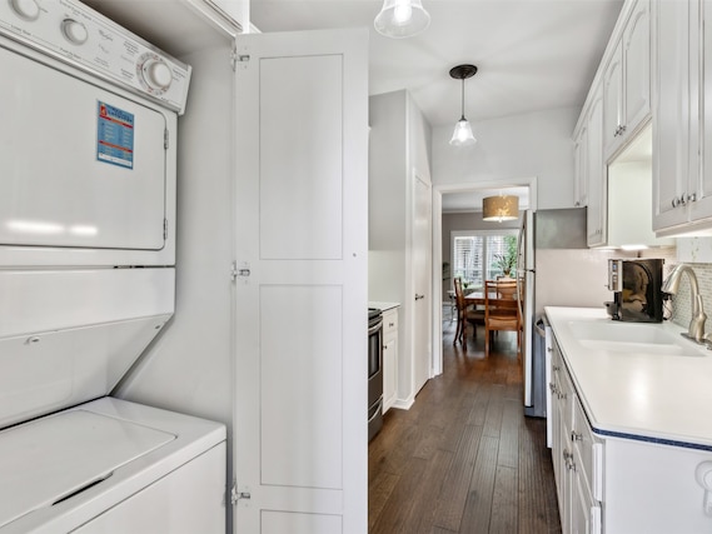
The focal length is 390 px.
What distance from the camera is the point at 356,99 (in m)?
1.34

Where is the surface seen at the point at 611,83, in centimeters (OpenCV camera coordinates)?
(133, -96, 203)

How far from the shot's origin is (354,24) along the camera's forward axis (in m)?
2.27

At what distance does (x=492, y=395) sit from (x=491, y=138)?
2433 mm

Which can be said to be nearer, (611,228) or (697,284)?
(697,284)

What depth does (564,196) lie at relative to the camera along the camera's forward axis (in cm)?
351

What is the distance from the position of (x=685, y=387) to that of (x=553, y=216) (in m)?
2.05

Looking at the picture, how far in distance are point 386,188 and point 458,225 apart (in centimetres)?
651

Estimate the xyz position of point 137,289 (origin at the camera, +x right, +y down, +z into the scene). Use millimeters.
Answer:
(-742, 76, 1304)

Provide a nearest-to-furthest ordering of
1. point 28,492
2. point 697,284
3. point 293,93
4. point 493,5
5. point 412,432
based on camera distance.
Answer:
point 28,492, point 293,93, point 697,284, point 493,5, point 412,432

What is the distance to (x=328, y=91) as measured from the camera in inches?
52.8

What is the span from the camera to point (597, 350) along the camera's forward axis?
1.53m

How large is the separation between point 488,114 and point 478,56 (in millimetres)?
1117

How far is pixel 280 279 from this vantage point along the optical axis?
1373 millimetres

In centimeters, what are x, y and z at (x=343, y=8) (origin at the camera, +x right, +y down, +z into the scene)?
(-7, -141, 211)

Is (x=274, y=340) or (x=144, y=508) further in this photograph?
(x=274, y=340)

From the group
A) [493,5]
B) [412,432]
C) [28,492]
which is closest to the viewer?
[28,492]

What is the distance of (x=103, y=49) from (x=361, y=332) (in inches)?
46.6

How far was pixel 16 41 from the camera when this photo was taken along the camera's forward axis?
0.97 metres

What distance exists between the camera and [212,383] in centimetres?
146

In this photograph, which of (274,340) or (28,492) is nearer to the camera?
(28,492)

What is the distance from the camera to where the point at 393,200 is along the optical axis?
327cm

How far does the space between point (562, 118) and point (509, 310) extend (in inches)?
97.8
